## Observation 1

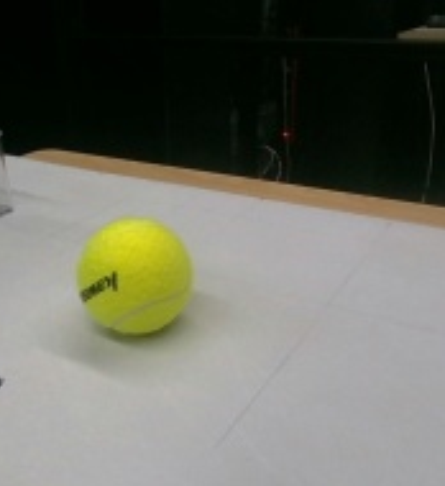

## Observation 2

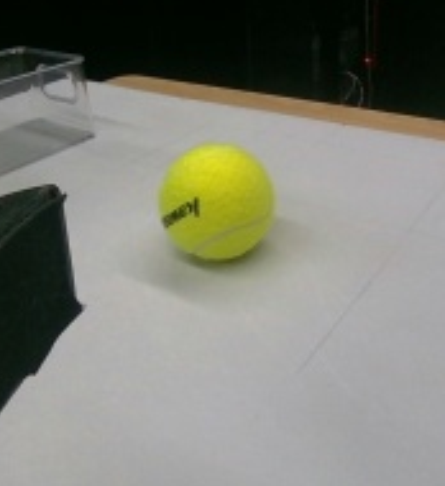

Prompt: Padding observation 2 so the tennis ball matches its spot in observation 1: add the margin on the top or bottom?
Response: top

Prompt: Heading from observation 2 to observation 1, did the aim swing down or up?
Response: up

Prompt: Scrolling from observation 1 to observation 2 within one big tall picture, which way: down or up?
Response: down

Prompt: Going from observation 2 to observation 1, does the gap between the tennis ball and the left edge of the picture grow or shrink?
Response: shrink

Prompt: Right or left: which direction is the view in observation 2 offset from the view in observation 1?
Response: left

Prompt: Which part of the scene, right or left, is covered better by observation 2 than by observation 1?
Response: left

